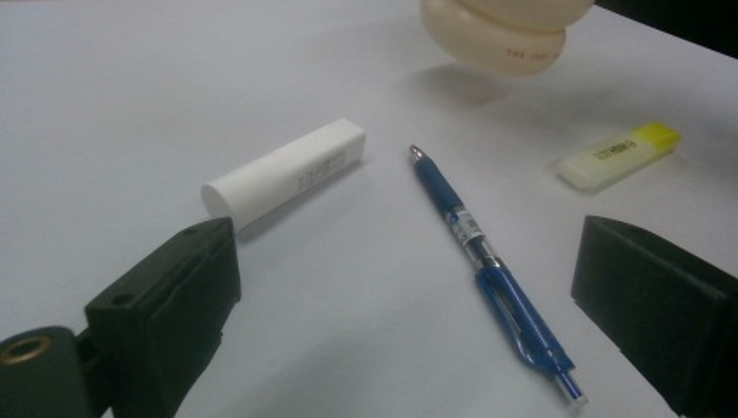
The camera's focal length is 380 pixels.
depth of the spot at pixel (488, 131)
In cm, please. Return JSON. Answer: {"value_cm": 26.3}
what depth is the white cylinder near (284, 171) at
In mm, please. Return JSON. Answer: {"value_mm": 177}
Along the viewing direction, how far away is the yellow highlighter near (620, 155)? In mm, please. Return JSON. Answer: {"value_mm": 240}
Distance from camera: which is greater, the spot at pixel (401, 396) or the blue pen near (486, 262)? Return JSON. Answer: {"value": "blue pen near (486, 262)"}
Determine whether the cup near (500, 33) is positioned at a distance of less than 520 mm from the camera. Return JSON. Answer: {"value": true}
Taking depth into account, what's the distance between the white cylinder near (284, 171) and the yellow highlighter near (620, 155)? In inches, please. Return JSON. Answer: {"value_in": 8.3}
